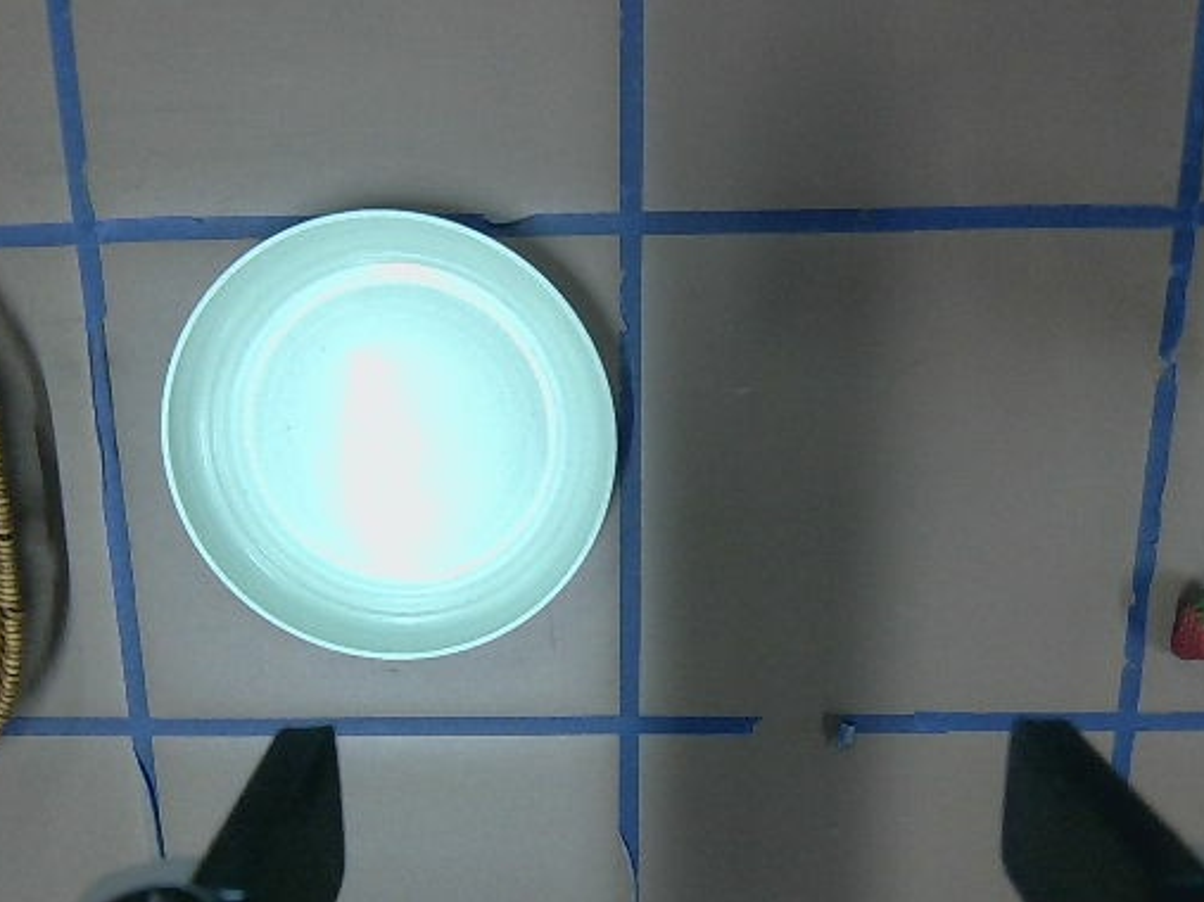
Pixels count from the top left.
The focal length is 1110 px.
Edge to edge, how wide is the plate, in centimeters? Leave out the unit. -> 19.5
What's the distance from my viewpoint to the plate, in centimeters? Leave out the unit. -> 49.1
